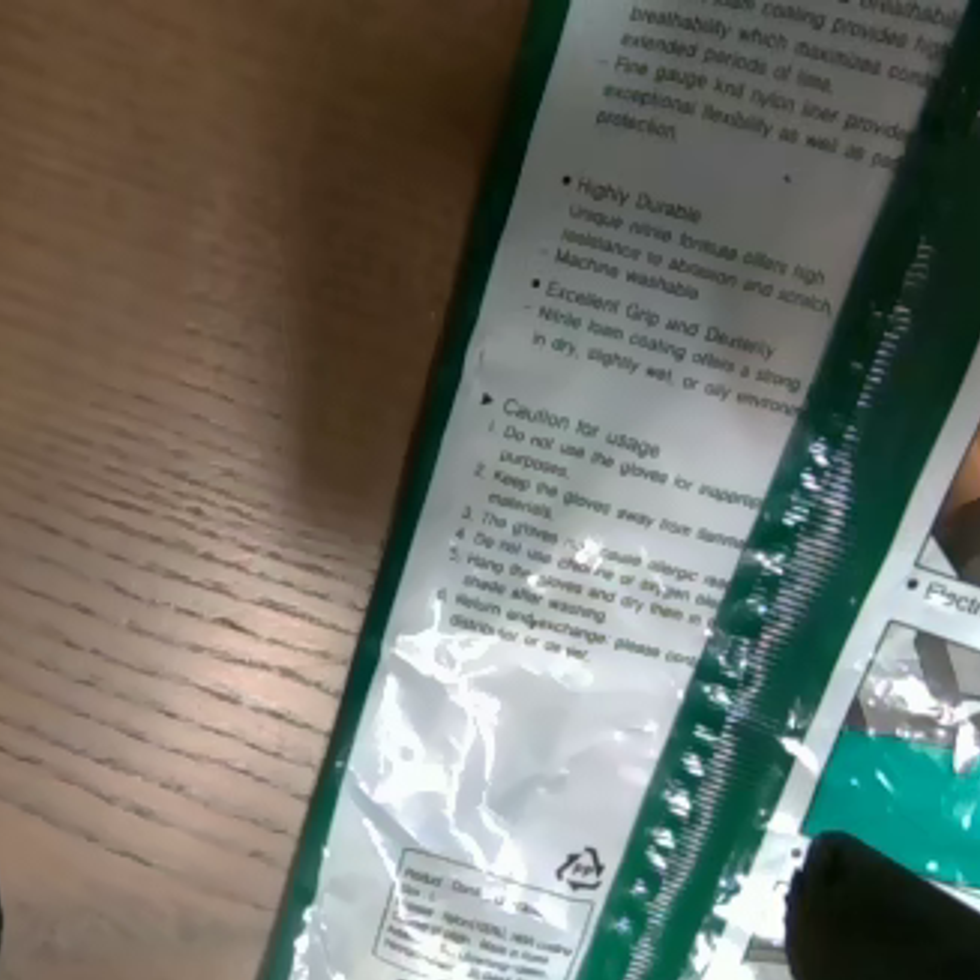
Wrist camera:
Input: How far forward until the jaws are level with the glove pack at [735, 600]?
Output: 63 mm
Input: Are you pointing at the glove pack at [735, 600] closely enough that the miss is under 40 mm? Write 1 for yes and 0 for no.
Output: 0
